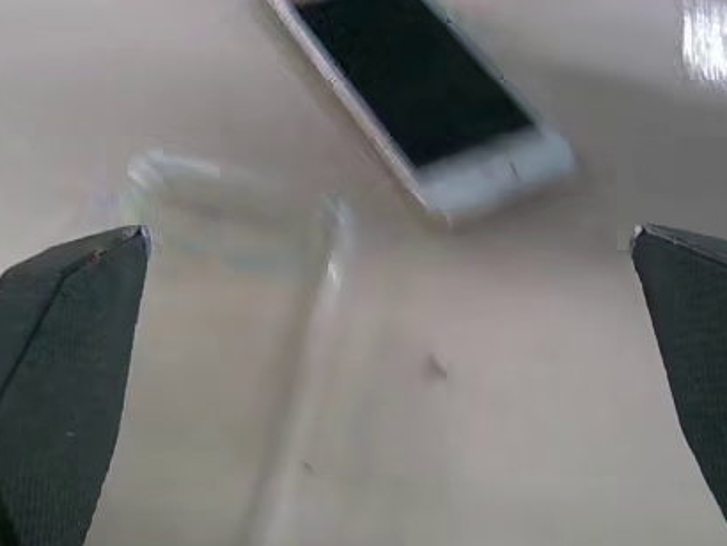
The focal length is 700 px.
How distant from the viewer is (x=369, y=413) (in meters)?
0.17

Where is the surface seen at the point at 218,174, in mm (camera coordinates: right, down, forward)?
(-42, -29, 202)

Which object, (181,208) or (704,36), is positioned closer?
(181,208)

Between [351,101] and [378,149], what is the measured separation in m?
0.02

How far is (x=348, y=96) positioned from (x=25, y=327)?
0.17 meters

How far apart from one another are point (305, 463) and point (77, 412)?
0.09 m

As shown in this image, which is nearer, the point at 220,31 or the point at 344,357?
the point at 344,357

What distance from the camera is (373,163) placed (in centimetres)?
21.3

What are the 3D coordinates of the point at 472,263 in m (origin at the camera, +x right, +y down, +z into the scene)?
(0.030, -0.003, 0.198)

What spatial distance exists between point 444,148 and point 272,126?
54 millimetres

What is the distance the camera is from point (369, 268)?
7.57 inches

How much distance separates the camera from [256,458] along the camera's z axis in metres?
0.16

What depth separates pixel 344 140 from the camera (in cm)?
21.6

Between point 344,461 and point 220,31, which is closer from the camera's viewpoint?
point 344,461

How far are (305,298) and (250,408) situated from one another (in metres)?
0.03

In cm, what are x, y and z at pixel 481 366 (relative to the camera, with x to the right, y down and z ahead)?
(3.0, 2.3, 18.1)

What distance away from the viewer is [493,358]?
0.18 metres

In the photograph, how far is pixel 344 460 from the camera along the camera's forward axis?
0.16 metres

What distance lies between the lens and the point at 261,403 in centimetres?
16.6

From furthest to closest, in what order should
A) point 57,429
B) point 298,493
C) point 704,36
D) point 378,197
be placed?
point 704,36
point 378,197
point 298,493
point 57,429

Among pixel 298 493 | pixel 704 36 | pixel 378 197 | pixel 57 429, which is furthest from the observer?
pixel 704 36

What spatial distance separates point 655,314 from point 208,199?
0.13 meters

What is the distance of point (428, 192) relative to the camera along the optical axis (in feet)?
0.69
